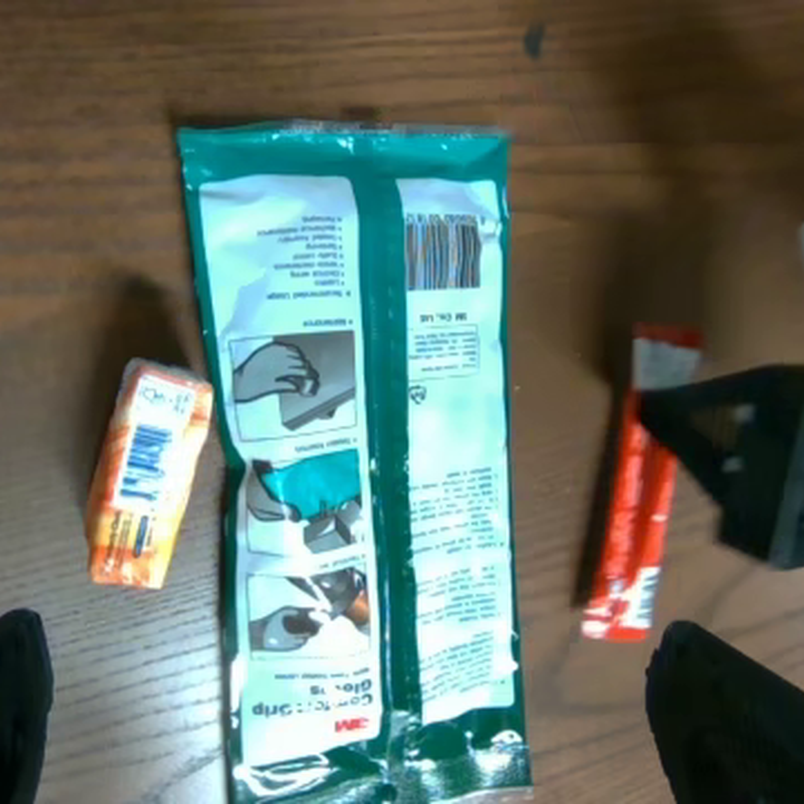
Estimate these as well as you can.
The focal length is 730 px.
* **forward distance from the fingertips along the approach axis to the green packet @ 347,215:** 22 centimetres.
